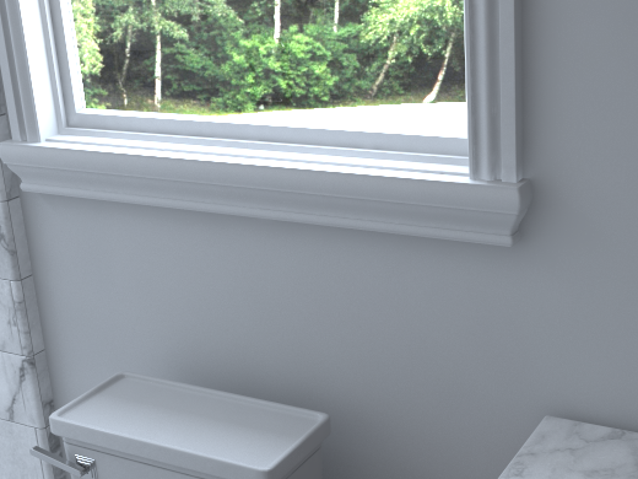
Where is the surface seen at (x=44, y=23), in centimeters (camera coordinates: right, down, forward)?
(-49, -39, 197)

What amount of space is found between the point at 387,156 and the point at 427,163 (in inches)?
2.9

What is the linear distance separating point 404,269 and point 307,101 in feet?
39.9

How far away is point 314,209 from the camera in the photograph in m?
1.73

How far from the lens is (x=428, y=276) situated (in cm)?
169

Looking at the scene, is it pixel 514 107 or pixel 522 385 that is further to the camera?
pixel 522 385

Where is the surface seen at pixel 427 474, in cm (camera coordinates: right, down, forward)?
(18, 39, 182)

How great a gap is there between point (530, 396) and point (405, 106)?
1.27m

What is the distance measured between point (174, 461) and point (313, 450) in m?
0.22

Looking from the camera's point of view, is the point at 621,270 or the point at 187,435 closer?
the point at 621,270

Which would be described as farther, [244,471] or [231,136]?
[231,136]

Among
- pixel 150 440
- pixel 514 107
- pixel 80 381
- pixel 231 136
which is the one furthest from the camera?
pixel 80 381

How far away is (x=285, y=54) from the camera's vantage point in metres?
13.7

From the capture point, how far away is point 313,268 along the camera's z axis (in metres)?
1.80

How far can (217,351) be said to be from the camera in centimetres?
197

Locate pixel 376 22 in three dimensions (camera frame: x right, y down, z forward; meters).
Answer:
(0.71, -2.69, 13.51)

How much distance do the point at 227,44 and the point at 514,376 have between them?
1241 cm

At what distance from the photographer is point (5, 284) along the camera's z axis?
84.5 inches

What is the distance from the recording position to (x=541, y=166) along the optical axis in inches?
60.6

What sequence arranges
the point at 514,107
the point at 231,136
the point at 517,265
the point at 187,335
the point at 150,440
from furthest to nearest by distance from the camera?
the point at 187,335 → the point at 231,136 → the point at 150,440 → the point at 517,265 → the point at 514,107

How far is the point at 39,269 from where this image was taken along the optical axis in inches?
84.4

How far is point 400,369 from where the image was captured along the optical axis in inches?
69.9

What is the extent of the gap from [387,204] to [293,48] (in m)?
12.3
